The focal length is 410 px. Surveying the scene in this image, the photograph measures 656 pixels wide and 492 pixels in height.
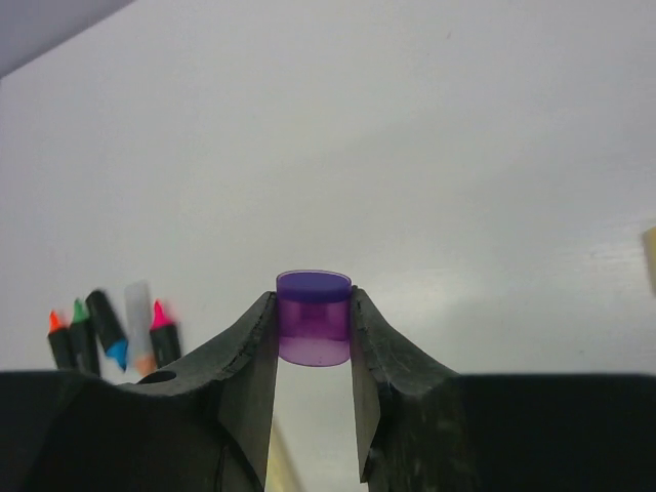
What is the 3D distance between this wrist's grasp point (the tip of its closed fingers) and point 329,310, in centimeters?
1.6

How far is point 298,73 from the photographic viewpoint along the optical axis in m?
0.366

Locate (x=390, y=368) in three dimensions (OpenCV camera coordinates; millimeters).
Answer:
(12, 23, 79)

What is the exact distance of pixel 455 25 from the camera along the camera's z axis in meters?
0.307

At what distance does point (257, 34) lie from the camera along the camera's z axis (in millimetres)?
396

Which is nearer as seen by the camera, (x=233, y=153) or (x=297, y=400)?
(x=297, y=400)

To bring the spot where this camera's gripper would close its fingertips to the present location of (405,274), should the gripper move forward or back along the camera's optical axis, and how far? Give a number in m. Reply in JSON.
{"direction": "forward", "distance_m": 0.146}

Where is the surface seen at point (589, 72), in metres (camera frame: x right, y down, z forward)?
(0.169, -0.115, 0.261)

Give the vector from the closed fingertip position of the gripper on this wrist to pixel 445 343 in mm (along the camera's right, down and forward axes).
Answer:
(84, 46, 127)

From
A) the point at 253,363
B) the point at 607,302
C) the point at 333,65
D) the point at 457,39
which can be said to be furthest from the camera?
the point at 333,65

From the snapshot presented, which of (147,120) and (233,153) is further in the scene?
(147,120)

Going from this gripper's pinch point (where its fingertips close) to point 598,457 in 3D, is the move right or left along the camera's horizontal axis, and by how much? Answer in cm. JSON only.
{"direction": "right", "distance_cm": 2.5}

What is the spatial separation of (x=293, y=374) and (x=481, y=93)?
0.255 metres

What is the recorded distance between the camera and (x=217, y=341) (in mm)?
96

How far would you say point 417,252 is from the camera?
0.294 m

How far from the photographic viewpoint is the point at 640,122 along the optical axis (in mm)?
245

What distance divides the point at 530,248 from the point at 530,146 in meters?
0.070

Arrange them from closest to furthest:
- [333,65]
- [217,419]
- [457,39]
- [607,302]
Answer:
[217,419] < [607,302] < [457,39] < [333,65]

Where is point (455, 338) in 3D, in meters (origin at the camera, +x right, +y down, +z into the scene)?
(0.085, 0.061, 0.274)

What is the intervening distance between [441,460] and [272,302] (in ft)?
0.315

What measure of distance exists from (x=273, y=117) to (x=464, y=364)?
26.4cm

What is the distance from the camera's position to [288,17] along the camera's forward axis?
1.253 feet

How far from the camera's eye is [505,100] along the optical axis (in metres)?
0.282

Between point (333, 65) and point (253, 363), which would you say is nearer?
point (253, 363)

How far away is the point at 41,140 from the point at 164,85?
229 mm

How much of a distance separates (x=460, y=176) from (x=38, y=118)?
0.576 metres

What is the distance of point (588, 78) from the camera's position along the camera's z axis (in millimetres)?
261
